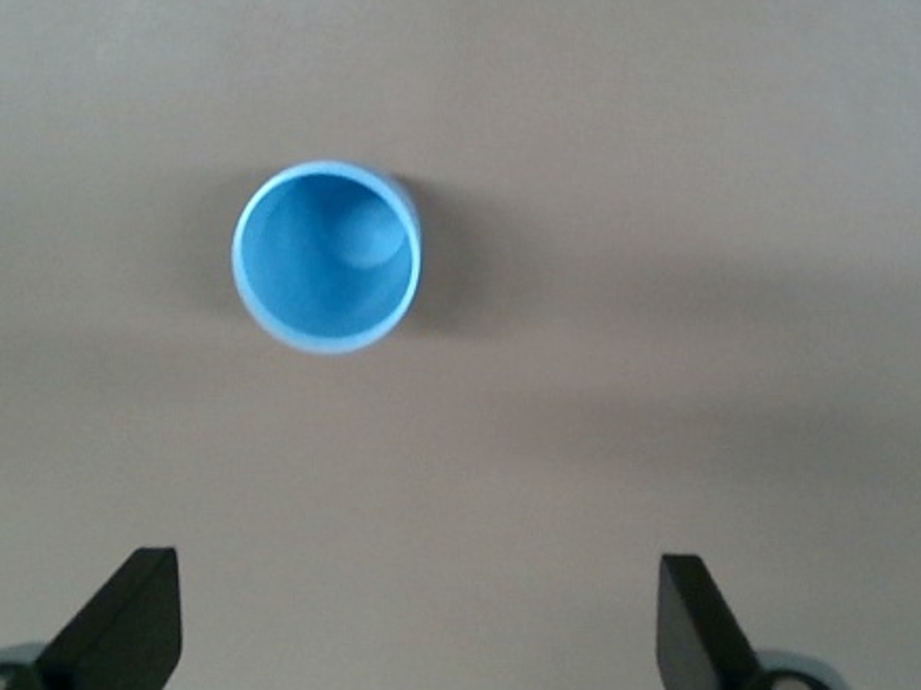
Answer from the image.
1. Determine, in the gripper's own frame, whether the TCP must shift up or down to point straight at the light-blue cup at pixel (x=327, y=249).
The gripper should go up.
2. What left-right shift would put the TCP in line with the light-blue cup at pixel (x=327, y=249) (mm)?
It comes to 69 mm to the left.
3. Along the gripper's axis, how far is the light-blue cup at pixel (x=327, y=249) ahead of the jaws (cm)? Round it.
The light-blue cup at pixel (x=327, y=249): 29 cm.
